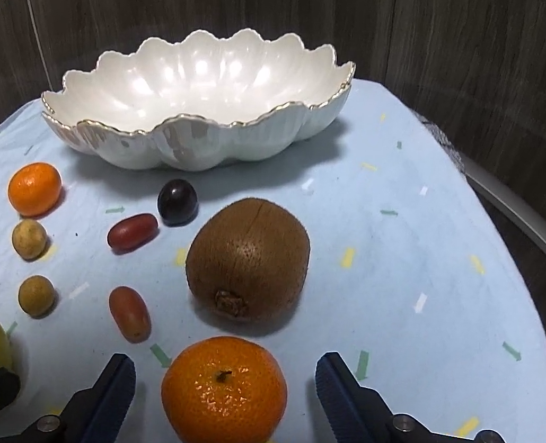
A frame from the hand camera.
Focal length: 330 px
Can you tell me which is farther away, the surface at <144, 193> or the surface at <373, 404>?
the surface at <144, 193>

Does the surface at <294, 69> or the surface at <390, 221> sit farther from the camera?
the surface at <294, 69>

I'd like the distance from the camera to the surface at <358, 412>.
3.0 in

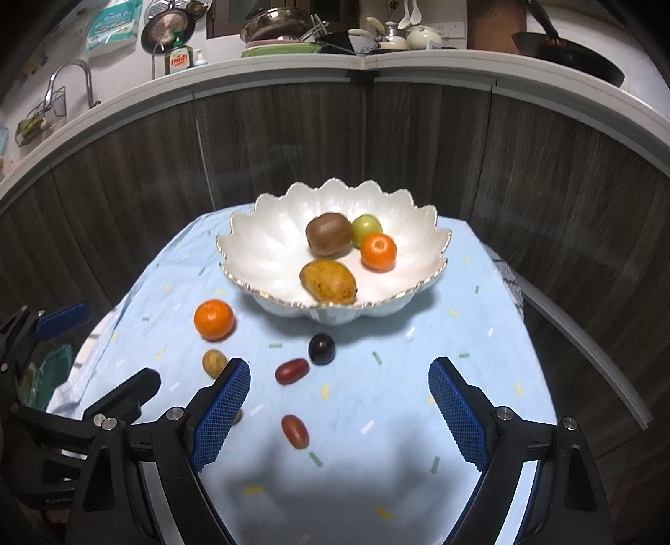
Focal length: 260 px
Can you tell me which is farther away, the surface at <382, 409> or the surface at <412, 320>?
the surface at <412, 320>

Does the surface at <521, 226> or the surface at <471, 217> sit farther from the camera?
the surface at <471, 217>

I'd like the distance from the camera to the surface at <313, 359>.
9.3 in

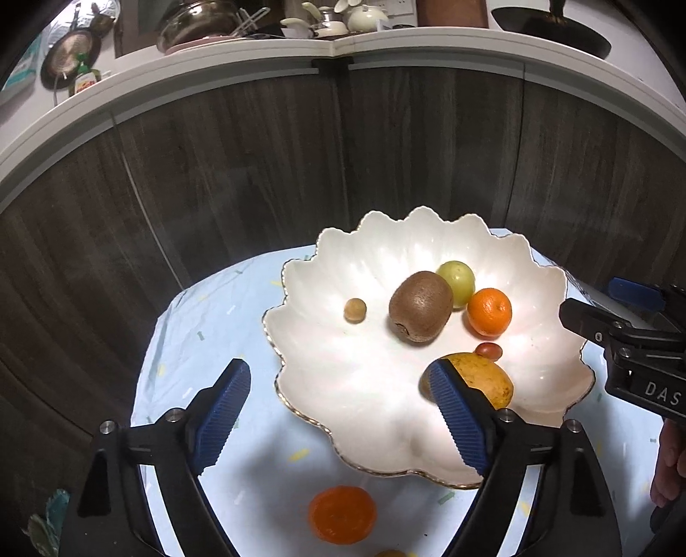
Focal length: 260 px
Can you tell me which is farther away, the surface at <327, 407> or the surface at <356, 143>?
the surface at <356, 143>

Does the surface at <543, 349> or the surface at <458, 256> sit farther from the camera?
the surface at <458, 256>

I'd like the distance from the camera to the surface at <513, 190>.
13.9 in

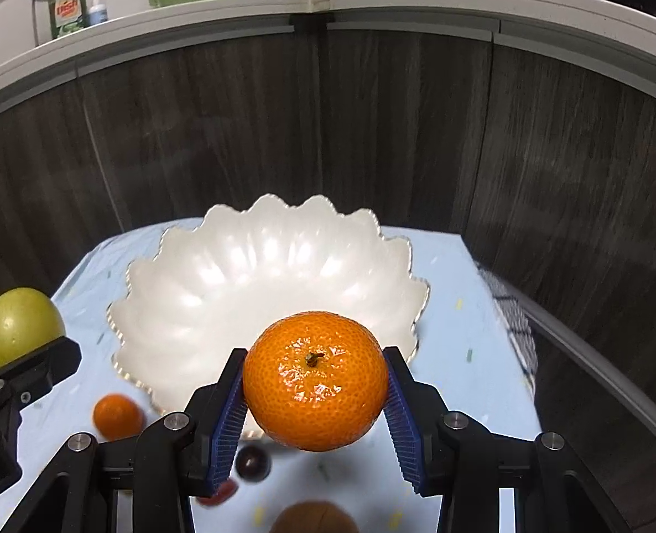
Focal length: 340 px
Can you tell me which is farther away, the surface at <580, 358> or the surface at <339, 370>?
the surface at <580, 358>

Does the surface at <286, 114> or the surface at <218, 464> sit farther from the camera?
the surface at <286, 114>

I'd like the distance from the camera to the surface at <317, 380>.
3.5 in

